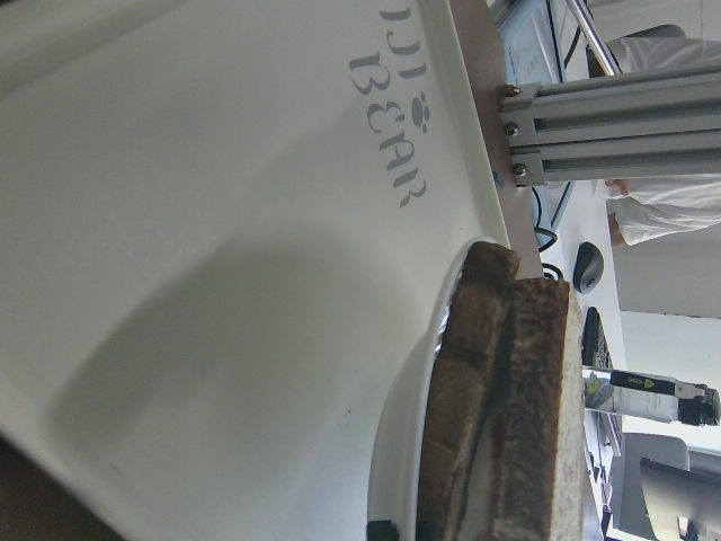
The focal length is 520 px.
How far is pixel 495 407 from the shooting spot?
0.14m

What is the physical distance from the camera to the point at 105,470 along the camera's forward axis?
0.467ft

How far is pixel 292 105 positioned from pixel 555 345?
0.13 meters

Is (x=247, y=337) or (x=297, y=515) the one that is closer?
(x=247, y=337)

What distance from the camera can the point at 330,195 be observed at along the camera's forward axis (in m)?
0.22

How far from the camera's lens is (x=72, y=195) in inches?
5.35

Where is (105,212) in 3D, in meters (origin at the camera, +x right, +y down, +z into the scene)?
(-0.070, -0.017, 0.143)

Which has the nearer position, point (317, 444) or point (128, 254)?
point (128, 254)

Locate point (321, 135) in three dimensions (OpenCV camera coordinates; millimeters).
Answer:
(-16, -57, 215)

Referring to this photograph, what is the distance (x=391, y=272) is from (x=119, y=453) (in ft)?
0.49

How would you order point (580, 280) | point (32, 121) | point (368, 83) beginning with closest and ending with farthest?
point (32, 121) → point (368, 83) → point (580, 280)

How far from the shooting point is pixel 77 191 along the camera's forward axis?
0.14 metres

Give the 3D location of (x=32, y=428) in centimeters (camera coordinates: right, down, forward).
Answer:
(-7.9, 3.7, 12.5)

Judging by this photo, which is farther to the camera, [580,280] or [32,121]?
[580,280]

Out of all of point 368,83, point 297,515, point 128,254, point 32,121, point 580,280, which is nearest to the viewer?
point 32,121

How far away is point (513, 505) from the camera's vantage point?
12.4cm

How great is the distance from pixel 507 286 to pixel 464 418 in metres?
0.05

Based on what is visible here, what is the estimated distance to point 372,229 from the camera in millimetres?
247

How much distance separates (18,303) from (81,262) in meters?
0.02

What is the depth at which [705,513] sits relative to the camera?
89.7 centimetres

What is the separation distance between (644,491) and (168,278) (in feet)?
3.40

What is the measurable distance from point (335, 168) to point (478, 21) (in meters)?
0.18

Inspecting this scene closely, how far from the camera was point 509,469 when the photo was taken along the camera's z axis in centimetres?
12.9
